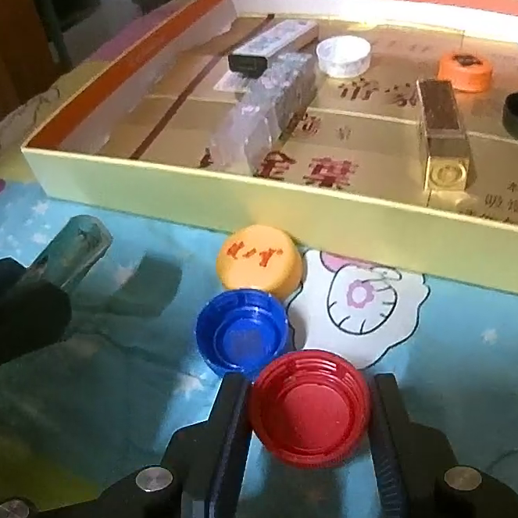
Input: Sweeping the brown strip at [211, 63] closer to the red cap at [311, 401]: fingers go on which side of the brown strip, right or left, in the camera view?
[1] left [2] right
Output: 1
Input: Suppose a laser rangefinder on the camera measures both. Which reflection returns sooner, the brown strip or the red cap at [311, 401]?
[1] the brown strip [2] the red cap
Output: 2
Input: If this photo were flipped upside down, would the red cap at [311, 401] appear above the yellow-orange cap at [259, 257]?
[1] no [2] yes
Output: 2
Input: Reading the photo row by row from the bottom, which of the blue cap at [241, 327] or the brown strip would you reach first?
[1] the brown strip [2] the blue cap
Output: 2
Input: Moving leftward in the image from the red cap at [311, 401], is the gripper heading toward or away from the brown strip?
[1] away from [2] toward
Output: 2
Input: If a second camera were placed far out along the first camera's view direction, facing back at it, which object would it see as closer, the blue cap at [241, 327] or the brown strip?
[1] the brown strip [2] the blue cap
Output: 1
